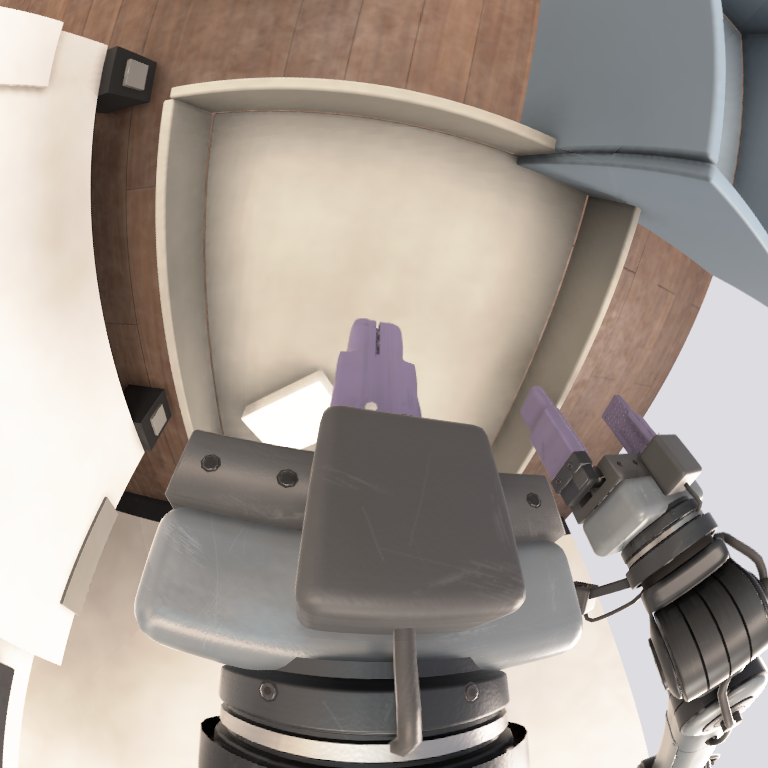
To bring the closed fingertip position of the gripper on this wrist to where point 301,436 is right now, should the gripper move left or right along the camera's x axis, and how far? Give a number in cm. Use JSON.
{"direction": "left", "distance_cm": 7.3}

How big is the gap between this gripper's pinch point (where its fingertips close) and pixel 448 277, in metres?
0.124

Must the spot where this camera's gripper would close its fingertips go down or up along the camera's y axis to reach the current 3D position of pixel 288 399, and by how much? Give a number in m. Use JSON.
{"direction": "down", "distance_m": 0.032}

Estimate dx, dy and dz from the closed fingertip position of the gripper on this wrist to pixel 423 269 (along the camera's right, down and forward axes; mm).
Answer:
(36, -70, 84)

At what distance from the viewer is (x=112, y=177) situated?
1.764 feet

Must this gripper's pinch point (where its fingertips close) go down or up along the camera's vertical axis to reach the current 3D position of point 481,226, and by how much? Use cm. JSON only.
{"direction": "up", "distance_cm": 10.2}

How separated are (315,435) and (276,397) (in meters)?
0.052

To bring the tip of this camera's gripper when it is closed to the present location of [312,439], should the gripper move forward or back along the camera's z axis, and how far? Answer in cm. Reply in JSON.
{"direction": "forward", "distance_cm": 14.8}

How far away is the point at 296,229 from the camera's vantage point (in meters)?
0.216

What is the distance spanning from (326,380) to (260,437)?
3.53 inches

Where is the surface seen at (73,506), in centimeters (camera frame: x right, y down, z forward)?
(-72.0, 28.4, 47.7)

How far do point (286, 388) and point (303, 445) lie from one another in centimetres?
6.1

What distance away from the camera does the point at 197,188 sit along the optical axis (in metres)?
0.176

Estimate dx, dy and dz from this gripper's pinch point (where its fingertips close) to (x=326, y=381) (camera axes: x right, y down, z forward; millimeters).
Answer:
(-45, 16, 127)

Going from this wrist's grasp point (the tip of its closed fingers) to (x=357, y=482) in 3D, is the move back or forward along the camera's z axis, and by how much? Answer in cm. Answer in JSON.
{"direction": "back", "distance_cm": 11.2}

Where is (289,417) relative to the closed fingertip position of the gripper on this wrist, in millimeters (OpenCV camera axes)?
(-80, 49, 131)

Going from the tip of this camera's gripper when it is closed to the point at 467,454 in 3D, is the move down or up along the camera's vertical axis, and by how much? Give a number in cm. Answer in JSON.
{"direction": "down", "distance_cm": 3.1}

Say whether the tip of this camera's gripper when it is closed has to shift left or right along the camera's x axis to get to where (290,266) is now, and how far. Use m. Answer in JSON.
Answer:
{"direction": "left", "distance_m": 0.065}

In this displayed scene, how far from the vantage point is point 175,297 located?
0.605ft

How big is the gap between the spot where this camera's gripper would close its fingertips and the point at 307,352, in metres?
0.133
